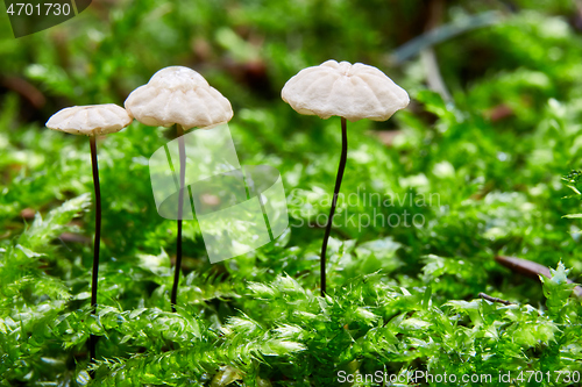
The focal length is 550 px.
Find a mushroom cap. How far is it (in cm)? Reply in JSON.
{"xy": [345, 92], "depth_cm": 5.7}
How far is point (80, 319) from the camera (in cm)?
6.6
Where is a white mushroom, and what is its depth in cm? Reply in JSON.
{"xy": [92, 129], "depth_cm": 5.6}
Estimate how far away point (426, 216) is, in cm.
9.1
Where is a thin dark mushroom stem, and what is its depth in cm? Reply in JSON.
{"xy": [96, 243], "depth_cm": 6.3}
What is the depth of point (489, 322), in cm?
6.5
